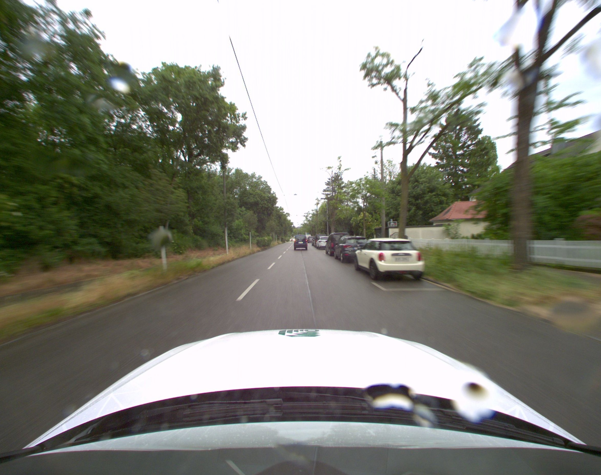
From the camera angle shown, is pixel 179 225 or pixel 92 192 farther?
pixel 179 225

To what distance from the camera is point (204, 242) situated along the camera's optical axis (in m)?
28.6

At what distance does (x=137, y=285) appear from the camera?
7.96 m

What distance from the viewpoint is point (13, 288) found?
26.6 ft

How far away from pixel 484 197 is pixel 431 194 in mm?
24088

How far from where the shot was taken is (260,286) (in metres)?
7.63

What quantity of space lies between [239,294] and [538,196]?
11444 millimetres

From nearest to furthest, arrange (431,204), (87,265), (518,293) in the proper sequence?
(518,293) → (87,265) → (431,204)

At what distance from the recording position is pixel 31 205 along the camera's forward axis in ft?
35.9

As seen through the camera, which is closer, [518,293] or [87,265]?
[518,293]

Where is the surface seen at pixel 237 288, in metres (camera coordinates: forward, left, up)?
(7.48, 1.90, -1.52)

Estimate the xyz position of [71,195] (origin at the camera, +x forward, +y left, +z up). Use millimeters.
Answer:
(13603, 12780, 2310)

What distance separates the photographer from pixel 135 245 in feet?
63.1

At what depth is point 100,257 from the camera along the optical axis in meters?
15.5

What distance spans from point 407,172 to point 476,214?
12.4 feet

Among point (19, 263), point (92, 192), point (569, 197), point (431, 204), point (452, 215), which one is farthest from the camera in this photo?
point (431, 204)

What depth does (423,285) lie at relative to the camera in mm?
7634

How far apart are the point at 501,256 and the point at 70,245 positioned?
64.9 feet

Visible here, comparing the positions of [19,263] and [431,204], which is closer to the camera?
[19,263]

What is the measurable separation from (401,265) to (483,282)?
204cm

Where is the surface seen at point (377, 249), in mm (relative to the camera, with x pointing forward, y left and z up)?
(8789, -2682, -402)

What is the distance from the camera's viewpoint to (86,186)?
14335mm

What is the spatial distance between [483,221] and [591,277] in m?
5.48
